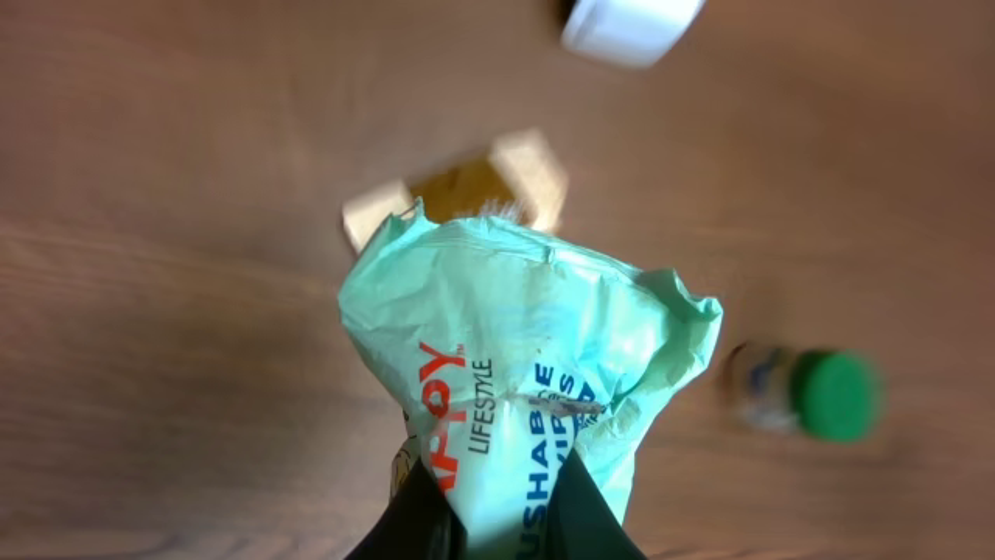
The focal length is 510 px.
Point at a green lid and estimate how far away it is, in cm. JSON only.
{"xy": [834, 381], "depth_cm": 34.8}
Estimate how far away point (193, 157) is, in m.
0.292
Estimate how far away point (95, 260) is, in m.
0.275
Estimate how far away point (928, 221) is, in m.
0.506
